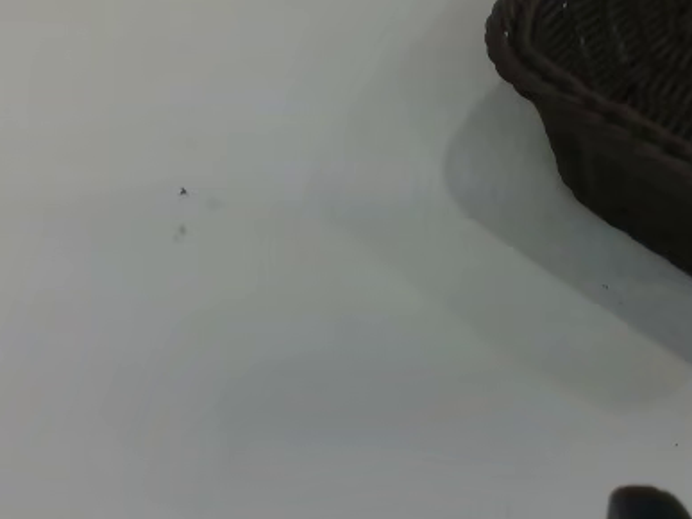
1. Using depth, how far is point (x=528, y=297) from the basket located at (x=685, y=204)?
roughly 3.3 inches
2. The basket located at (x=685, y=204) is how far from the camera?
roughly 16.6 inches
3. At what distance from the camera does point (x=383, y=204) appear?
roughly 19.6 inches
